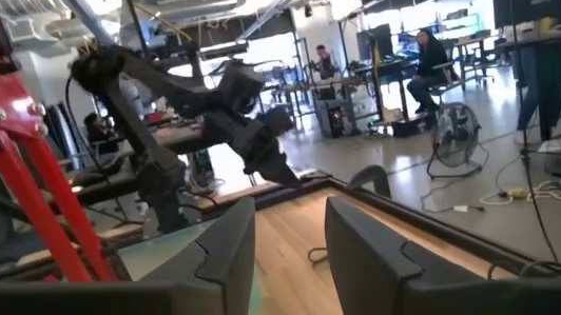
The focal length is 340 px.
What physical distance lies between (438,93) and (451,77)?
273mm

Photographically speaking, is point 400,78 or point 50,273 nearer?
point 50,273

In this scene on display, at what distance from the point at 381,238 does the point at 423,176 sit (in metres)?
3.221

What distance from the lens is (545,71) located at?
249.9 centimetres

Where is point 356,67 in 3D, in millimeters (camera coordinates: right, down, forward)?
(1072, -1268, 4877)

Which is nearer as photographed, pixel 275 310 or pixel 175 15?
pixel 275 310

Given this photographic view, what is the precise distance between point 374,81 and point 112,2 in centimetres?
345.5

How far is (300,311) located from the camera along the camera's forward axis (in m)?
0.402

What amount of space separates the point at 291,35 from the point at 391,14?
1.474 metres

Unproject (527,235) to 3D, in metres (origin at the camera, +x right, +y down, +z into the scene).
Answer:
(1.330, 0.420, 1.916)

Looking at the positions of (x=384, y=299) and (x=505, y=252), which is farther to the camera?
(x=505, y=252)

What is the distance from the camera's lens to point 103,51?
0.641 m

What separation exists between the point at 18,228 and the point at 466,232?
125.35 inches

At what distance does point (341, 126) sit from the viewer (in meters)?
5.173

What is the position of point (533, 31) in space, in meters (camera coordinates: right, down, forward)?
(1.721, -0.866, 2.409)

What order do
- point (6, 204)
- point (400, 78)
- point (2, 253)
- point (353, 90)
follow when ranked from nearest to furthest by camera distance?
point (6, 204)
point (2, 253)
point (400, 78)
point (353, 90)

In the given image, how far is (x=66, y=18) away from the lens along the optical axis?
14.837ft

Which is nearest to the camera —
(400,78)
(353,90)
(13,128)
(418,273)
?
(418,273)

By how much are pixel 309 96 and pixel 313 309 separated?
16.971 feet

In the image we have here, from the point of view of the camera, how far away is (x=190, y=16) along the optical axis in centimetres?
486.7

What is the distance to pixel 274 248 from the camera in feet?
1.857

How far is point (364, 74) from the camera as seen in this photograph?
15.660ft

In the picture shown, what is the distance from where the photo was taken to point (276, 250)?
1.825 ft
